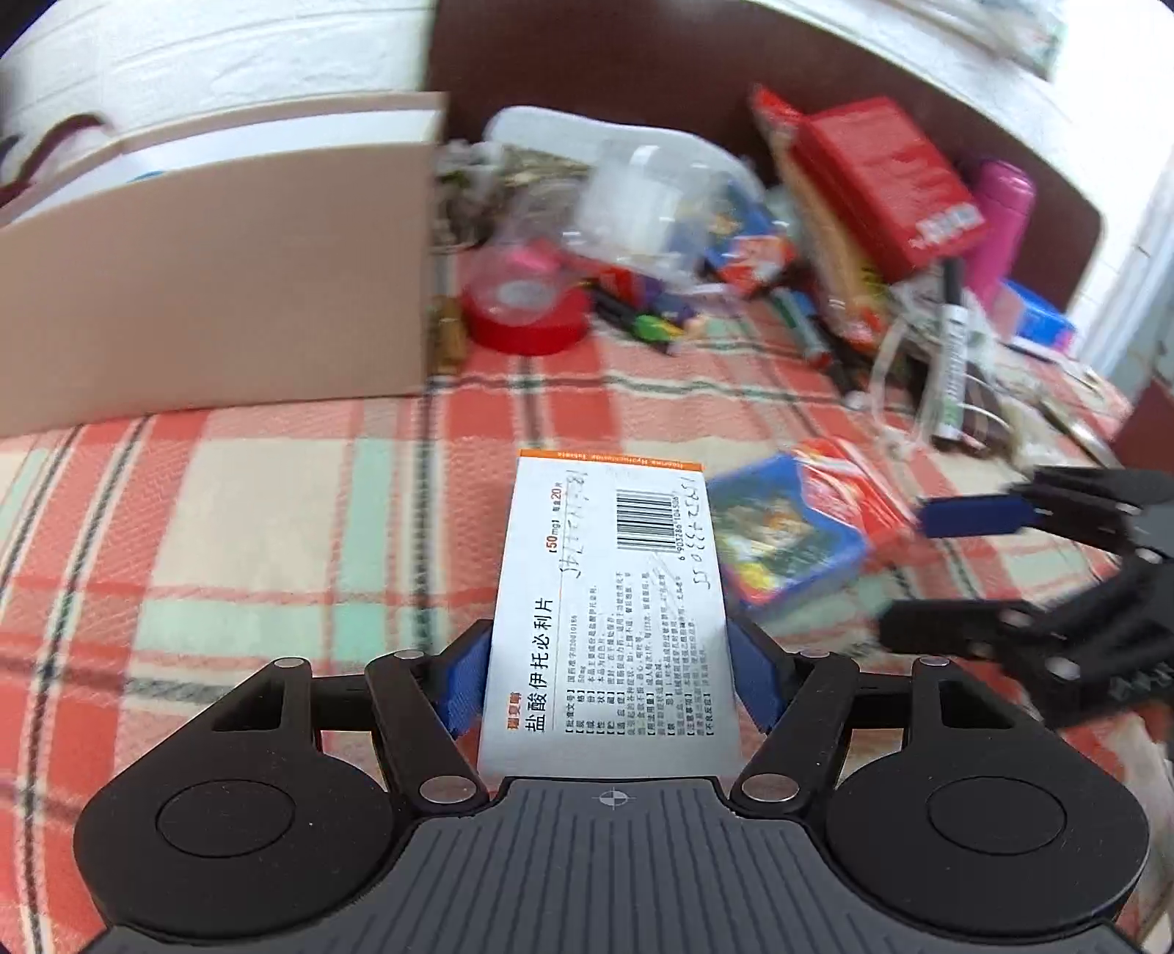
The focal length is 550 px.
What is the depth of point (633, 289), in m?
0.314
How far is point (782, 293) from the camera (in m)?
0.389
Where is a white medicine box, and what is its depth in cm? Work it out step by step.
Position in the image: (608, 610)
Endpoints: (494, 615), (726, 615)
Size in pixels = 726 − 494 = 232 px
Physical size ≈ 6.2 cm
Distance = focal length × physical size / size in pixels = 550 × 6.2 / 232 = 14.7 cm
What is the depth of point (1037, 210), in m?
0.448
